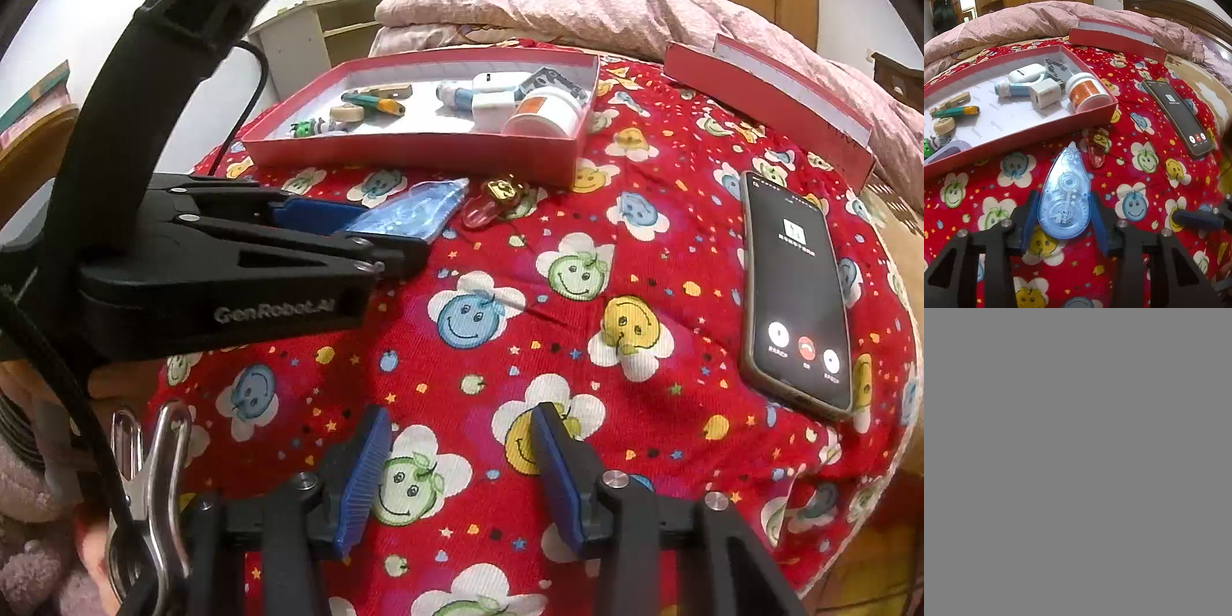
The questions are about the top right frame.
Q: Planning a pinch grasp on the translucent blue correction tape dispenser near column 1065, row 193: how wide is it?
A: Close to 1.6 inches.
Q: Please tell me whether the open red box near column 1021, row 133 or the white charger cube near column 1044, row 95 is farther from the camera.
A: Looks like the white charger cube.
